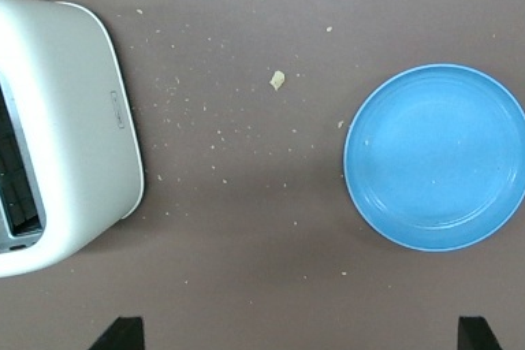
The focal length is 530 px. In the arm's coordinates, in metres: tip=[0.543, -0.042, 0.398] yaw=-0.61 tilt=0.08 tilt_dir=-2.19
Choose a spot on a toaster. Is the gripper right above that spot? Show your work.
Toaster: pixel (60, 108)
Where the gripper would land: (327, 120)
Gap right in the picture ≈ -0.205 m
Gap up in the picture ≈ 0.038 m
Picture right, in the arm's axes = (cos(yaw), sin(yaw)) = (cos(-0.61), sin(-0.61)) = (0.820, -0.573)
Picture up, in the arm's axes = (-sin(yaw), cos(yaw)) = (0.573, 0.820)
Move = gap right × picture right + gap up × picture up = -0.205 × (0.820, -0.573) + 0.038 × (0.573, 0.820) = (-0.146, 0.149) m
Goal = tip + move = (0.543, -0.042) + (-0.146, 0.149) = (0.397, 0.107) m
Length of the move = √((-0.146)² + 0.149²) = 0.209 m
Lined up (within 0.02 m)? 0.209 ≥ 0.02, so no
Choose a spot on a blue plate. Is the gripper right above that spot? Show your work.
Blue plate: pixel (439, 155)
Where the gripper would land: (327, 120)
Gap right in the picture ≈ 0.119 m
Gap up in the picture ≈ -0.039 m
Picture right, in the arm's axes = (cos(yaw), sin(yaw)) = (cos(-0.61), sin(-0.61)) = (0.820, -0.573)
Picture up, in the arm's axes = (-sin(yaw), cos(yaw)) = (0.573, 0.820)
Move = gap right × picture right + gap up × picture up = 0.119 × (0.820, -0.573) + (-0.039) × (0.573, 0.820) = (0.075, -0.100) m
Goal = tip + move = (0.543, -0.042) + (0.075, -0.100) = (0.618, -0.142) m
Length of the move = √(0.075² + (-0.100)²) = 0.125 m
Lined up (within 0.02 m)? 0.125 ≥ 0.02, so no
